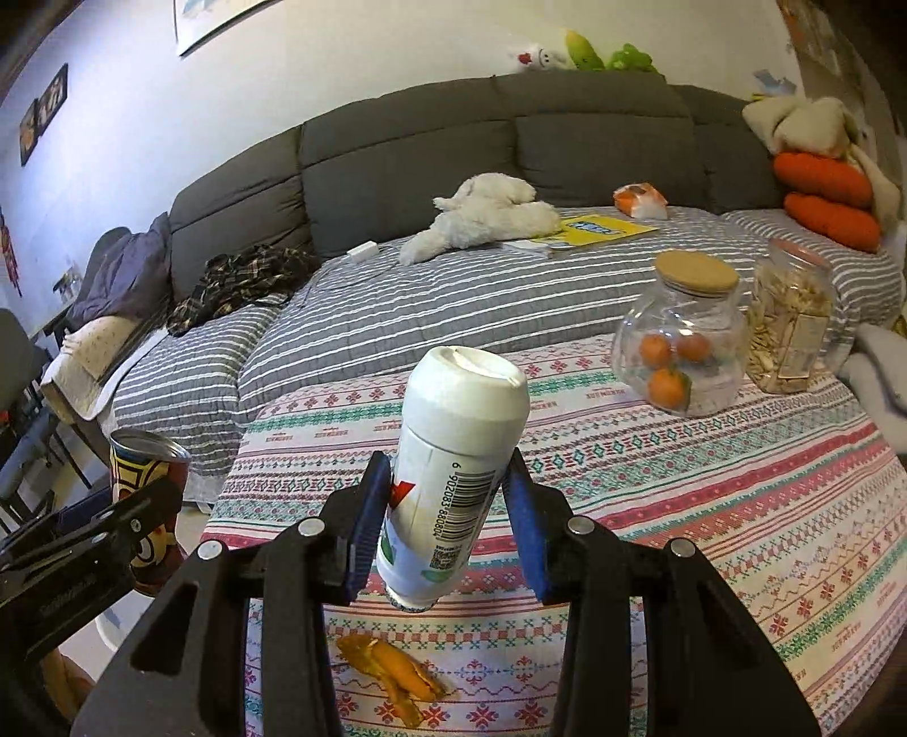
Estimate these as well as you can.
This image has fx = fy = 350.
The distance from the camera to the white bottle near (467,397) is 8.9 cm.
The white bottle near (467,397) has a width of 3.2 cm.
